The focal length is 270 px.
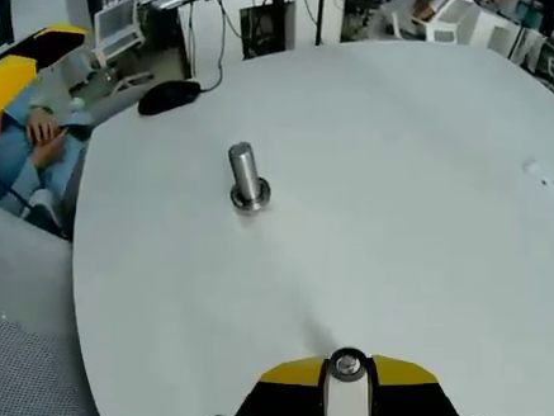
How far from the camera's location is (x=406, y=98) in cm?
35.6

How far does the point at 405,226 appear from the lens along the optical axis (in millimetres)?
223

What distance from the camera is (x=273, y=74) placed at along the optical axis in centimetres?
42.3

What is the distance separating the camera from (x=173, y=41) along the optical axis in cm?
256.2

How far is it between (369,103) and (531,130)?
332 mm

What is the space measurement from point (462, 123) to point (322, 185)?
0.827ft

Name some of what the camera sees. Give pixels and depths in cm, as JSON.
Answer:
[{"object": "table", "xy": [449, 203], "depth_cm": 23.2}, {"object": "washer", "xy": [349, 365], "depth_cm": 11.2}, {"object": "black computer mouse", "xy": [167, 95], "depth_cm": 37.7}, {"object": "threaded stud", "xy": [246, 174], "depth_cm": 21.2}]

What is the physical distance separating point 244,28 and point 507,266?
252.5cm

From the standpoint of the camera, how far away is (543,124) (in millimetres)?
332

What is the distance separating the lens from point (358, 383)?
0.497 feet

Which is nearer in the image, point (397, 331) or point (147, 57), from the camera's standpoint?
point (397, 331)

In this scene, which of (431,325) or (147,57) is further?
(147,57)

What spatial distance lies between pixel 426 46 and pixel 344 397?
2.503 feet

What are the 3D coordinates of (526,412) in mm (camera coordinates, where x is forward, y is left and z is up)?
(96, -196, -170)

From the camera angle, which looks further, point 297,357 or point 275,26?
point 275,26

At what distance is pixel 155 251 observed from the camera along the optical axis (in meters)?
0.238

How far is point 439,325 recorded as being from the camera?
0.165 meters

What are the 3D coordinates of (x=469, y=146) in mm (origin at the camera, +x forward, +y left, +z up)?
(284, -248, 91)
